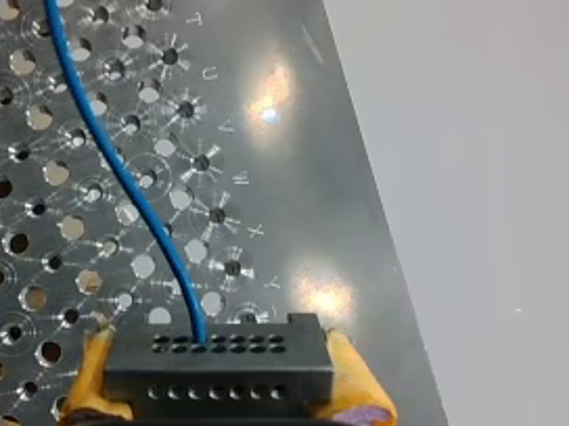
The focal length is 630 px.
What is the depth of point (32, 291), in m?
0.22
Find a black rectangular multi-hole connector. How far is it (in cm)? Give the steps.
Position in the image: (258, 372)
Opposite edges: (107, 368), (329, 364)
Size in pixels = sqrt((329 - 107)^2 + (368 - 364)^2) = 222 px
Physical size: about 3.8 cm
Depth = focal length * physical size / size in pixels = 630 * 3.8 / 222 = 10.8 cm
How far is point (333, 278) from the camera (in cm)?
23.2
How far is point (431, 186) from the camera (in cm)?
24.3
